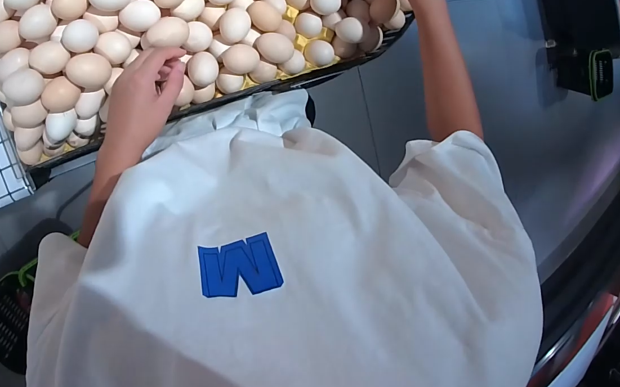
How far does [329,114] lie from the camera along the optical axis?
154.7 centimetres

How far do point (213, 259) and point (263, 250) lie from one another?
0.035 metres

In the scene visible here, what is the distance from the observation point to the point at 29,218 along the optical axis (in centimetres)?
103.8

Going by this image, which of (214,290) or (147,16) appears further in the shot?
(147,16)

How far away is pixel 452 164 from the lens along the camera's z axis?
0.330m

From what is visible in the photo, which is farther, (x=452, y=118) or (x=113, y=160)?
(x=452, y=118)

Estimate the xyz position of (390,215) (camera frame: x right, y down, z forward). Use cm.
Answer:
(5.8, 1.6, 24.3)

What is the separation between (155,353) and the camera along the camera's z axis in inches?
6.87

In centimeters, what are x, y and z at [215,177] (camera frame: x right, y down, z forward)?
(-9.0, -1.5, 32.3)

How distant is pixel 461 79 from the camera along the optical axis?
39.1 cm

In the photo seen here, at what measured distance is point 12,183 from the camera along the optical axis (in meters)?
0.396

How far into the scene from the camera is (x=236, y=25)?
0.422 metres

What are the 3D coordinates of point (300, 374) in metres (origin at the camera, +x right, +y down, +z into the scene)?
(-0.002, 0.100, 0.172)

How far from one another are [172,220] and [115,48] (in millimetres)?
252

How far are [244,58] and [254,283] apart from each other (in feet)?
1.095

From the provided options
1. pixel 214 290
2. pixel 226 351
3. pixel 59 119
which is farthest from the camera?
pixel 59 119

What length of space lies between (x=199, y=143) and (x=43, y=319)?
0.770ft

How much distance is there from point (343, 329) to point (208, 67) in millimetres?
370

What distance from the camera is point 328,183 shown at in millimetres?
278

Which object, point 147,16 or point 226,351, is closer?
point 226,351

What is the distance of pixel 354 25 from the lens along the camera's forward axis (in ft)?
1.558

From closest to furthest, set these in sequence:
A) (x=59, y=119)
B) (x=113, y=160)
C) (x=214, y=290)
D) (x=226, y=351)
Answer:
1. (x=226, y=351)
2. (x=214, y=290)
3. (x=113, y=160)
4. (x=59, y=119)

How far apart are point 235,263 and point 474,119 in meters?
0.335
